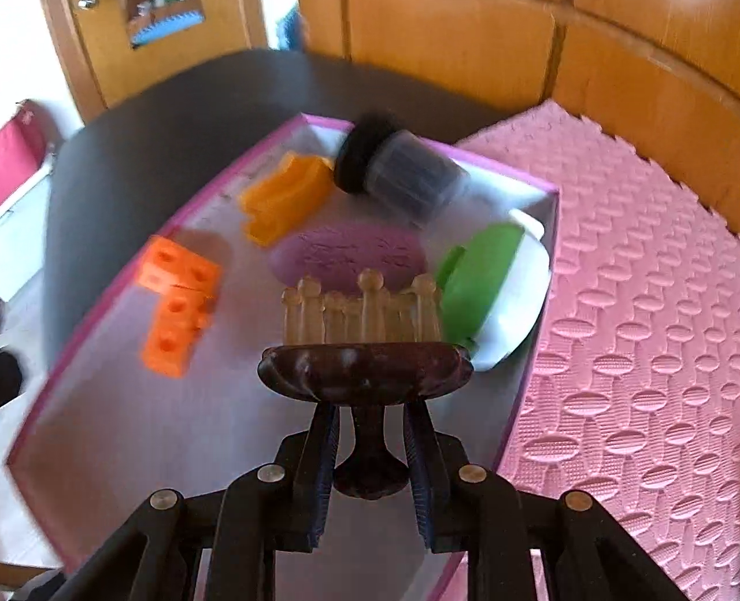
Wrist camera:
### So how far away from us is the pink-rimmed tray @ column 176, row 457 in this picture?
12.9 centimeters

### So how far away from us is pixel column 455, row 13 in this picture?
35.1 centimeters

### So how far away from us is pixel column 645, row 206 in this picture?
23.3 centimeters

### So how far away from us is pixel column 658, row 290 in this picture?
18.3 centimeters

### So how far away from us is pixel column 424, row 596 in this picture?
8.4 centimeters

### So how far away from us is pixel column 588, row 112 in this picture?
31.7 centimeters

